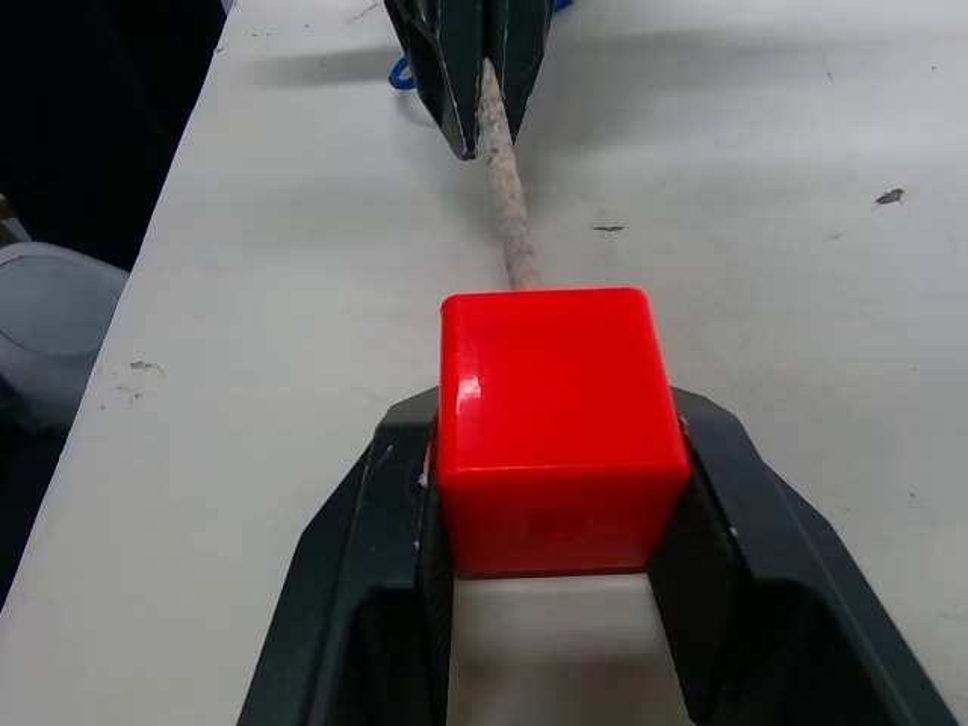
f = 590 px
Q: For a two-finger grasp, how wide is the red block seen at (563, 465)?
A: 1.1 in
Q: What depth does the camera see the red block seen at (563, 465) at?
A. 4.8 in B. 2.6 in C. 1.4 in
A: B. 2.6 in
